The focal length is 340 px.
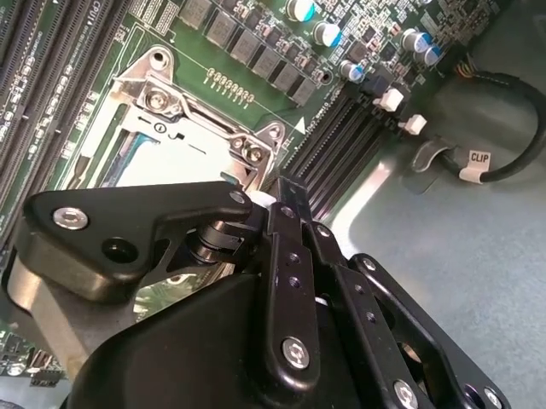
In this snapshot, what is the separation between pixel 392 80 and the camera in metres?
0.150

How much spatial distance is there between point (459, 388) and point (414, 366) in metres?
0.015

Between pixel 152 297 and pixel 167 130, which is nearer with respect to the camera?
pixel 167 130

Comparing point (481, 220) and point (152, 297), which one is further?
point (152, 297)

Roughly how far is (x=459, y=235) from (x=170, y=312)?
12.5 cm

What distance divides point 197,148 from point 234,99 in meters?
0.025

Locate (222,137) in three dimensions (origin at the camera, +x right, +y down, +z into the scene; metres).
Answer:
(-0.021, -0.028, 0.141)

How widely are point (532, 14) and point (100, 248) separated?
187 mm

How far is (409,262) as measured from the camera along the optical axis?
15.5 cm

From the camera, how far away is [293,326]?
0.069 metres

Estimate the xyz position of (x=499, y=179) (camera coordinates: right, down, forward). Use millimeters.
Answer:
(90, -10, 132)

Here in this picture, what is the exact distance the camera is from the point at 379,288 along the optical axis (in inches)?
4.23

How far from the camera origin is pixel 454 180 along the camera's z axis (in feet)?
0.500

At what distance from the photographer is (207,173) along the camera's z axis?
146mm

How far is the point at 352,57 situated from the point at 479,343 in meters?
0.123

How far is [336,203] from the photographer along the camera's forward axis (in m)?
0.189

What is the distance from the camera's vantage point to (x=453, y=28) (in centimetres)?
15.3

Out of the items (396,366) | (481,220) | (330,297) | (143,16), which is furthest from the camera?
(481,220)

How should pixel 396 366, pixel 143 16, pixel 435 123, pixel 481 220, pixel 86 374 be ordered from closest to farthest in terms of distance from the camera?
1. pixel 86 374
2. pixel 396 366
3. pixel 143 16
4. pixel 481 220
5. pixel 435 123

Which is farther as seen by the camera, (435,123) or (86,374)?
(435,123)

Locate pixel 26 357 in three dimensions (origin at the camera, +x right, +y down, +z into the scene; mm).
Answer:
(-131, 81, 177)

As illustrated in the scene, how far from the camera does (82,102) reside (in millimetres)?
122

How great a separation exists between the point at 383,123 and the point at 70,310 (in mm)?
140
